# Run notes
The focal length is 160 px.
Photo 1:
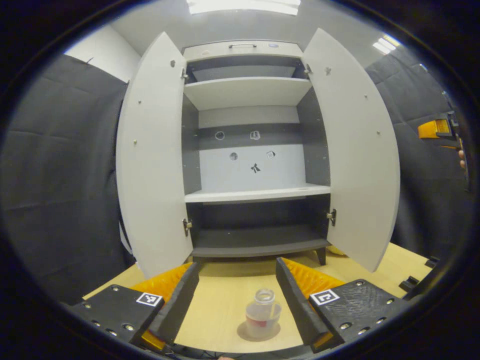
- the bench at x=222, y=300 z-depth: 0.355 metres
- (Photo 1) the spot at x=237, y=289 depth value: 0.410 metres
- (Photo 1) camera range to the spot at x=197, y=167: 0.712 metres
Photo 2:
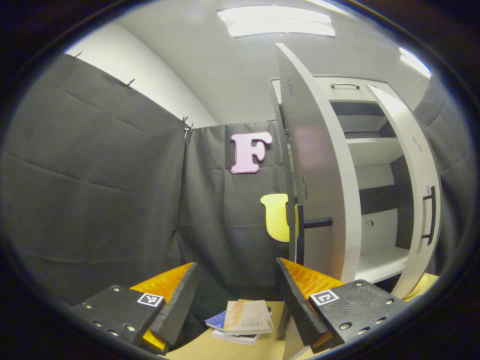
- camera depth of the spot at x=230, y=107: 2.649 metres
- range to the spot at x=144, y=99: 0.874 metres
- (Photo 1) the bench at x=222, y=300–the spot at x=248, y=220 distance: 0.432 metres
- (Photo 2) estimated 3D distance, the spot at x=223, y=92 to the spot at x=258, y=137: 1.774 metres
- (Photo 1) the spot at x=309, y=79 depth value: 0.474 metres
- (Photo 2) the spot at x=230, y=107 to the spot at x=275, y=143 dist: 2.041 metres
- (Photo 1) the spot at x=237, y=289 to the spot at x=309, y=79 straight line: 0.916 metres
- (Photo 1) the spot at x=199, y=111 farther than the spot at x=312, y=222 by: 0.123 metres
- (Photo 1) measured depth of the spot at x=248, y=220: 0.728 metres
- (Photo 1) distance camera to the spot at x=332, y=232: 0.442 metres
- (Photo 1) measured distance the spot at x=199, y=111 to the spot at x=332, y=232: 0.859 metres
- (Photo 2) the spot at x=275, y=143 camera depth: 1.080 metres
